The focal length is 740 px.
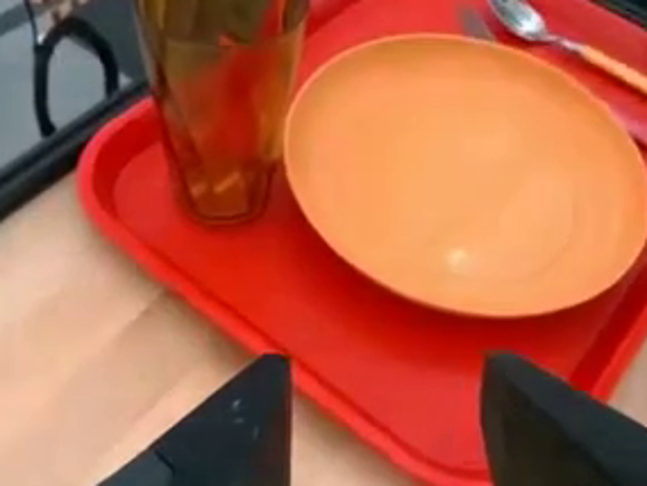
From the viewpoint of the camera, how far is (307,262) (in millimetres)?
467

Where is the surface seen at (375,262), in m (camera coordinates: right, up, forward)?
(0.032, -0.012, 0.457)

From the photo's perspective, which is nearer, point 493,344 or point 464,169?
point 493,344

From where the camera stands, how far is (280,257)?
467 millimetres

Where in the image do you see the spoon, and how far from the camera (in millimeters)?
(591,53), 614 millimeters

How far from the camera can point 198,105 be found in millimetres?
379

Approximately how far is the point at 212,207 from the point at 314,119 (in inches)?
4.28

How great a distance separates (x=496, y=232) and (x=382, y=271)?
0.297 feet

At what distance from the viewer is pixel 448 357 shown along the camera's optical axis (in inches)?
17.13

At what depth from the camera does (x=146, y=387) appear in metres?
0.407

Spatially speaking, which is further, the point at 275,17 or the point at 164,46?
the point at 275,17

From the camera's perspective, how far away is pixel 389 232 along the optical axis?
0.480 metres

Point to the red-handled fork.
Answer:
(636, 130)

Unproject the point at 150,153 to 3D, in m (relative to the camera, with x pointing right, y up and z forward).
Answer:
(-0.119, 0.062, 0.509)

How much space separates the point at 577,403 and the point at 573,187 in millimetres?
457

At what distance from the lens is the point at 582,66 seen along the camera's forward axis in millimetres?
616

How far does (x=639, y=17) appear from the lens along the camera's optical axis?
0.648 m

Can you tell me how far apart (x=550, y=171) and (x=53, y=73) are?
53.95 inches

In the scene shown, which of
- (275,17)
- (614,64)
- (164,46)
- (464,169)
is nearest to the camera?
(164,46)
